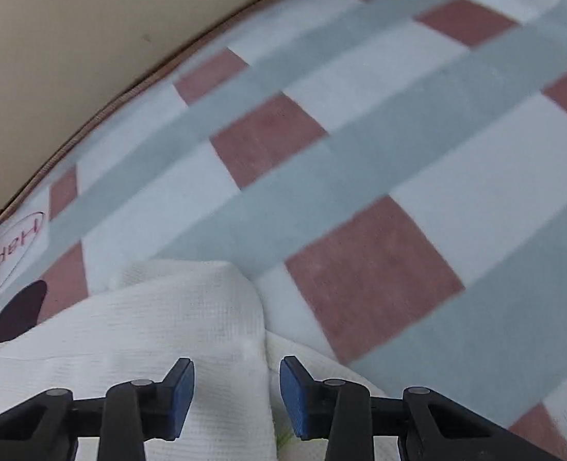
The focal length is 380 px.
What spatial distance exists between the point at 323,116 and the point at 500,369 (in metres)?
0.18

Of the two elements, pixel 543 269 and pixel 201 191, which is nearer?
pixel 543 269

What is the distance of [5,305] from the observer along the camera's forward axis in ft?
0.92

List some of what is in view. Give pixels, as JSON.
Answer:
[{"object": "white waffle-knit garment", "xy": [157, 335]}]

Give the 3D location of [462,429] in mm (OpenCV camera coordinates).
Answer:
(43, 44, 73)

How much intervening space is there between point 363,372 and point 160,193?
0.603ft

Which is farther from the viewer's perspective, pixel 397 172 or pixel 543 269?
pixel 397 172

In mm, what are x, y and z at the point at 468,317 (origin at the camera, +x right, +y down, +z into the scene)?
(80, 34, 146)

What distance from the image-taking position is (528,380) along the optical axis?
0.402ft

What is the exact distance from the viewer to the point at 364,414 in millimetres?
77

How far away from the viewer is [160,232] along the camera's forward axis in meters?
0.24

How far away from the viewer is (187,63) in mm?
356

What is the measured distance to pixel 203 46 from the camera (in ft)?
1.19

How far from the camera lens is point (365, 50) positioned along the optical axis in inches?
10.31

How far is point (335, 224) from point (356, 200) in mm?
17

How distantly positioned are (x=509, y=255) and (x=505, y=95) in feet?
0.36

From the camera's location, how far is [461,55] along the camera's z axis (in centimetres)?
22.5

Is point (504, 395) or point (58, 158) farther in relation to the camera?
point (58, 158)
